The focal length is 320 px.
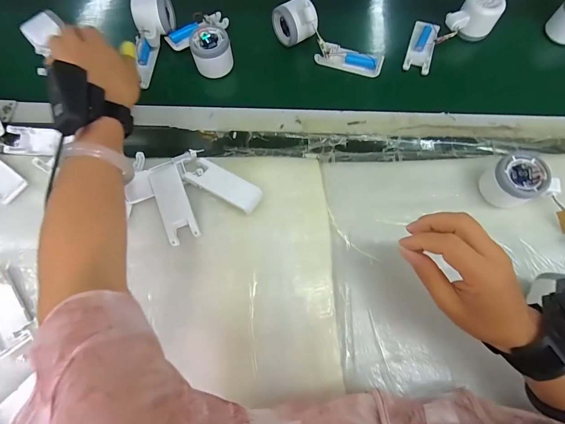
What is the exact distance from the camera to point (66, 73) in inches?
12.09

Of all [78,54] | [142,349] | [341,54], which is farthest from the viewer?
[341,54]

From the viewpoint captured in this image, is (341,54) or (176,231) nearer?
(176,231)

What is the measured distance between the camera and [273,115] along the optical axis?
1.549 feet

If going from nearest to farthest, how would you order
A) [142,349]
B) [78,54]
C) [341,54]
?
[142,349], [78,54], [341,54]

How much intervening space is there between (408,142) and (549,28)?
34.1cm

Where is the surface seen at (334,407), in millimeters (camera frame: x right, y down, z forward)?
(41, 155, 254)

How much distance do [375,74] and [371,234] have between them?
25.9cm

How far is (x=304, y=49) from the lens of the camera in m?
0.535

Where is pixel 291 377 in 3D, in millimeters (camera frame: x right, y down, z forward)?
(10, 182, 352)

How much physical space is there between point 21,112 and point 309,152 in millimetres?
446

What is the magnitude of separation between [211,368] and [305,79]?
48.9 centimetres

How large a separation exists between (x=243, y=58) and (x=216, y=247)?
398 mm

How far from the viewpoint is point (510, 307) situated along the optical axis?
257 millimetres

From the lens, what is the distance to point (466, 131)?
450 millimetres

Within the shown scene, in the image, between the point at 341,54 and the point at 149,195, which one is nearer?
the point at 149,195

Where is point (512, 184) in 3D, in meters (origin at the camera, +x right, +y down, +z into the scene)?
(0.273, -0.033, 0.374)

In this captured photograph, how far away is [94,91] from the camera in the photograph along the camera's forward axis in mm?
323

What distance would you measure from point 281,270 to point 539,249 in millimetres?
326

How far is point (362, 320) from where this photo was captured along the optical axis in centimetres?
37.4

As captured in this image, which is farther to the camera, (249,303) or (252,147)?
(252,147)

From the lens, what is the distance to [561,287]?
0.273 m

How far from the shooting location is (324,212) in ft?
1.361
